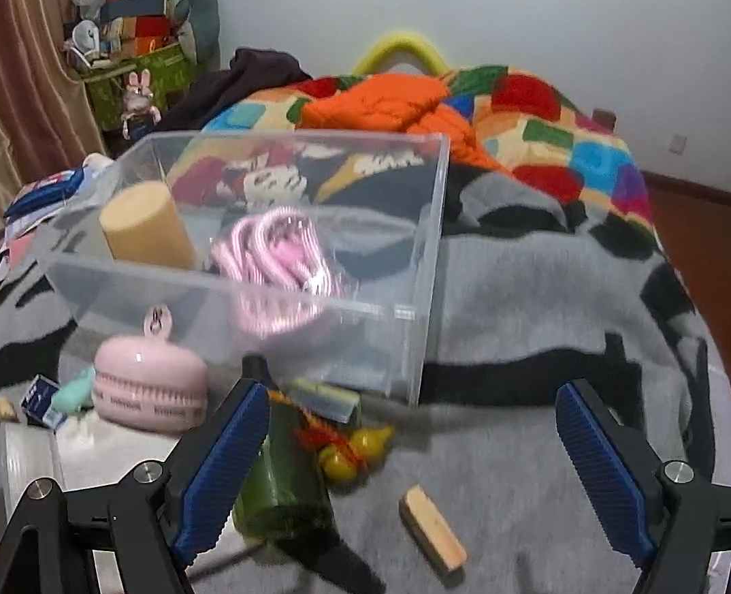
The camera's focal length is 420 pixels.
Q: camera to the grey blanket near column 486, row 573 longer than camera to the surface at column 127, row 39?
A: no
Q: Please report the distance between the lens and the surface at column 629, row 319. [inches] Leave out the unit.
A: 9.7
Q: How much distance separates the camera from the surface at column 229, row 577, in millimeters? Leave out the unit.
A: 153
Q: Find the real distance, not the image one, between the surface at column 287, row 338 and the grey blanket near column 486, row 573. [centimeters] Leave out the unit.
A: 14.4
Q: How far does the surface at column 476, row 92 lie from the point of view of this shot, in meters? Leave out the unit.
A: 0.845
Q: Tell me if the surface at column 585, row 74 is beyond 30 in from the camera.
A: yes
